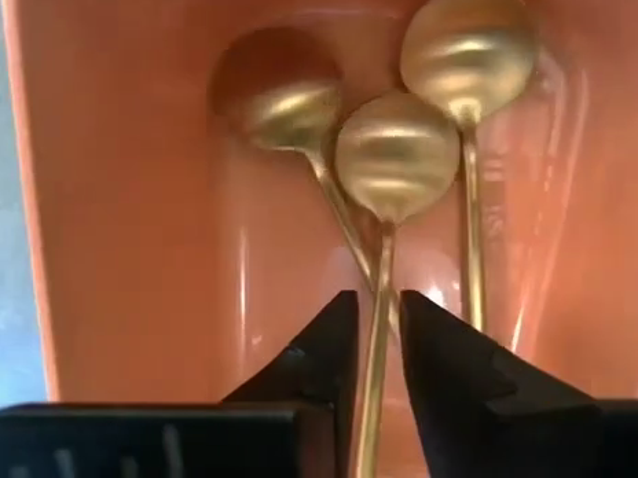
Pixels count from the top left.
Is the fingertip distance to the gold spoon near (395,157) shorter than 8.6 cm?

Yep.

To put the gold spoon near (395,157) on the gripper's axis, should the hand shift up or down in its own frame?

Up.

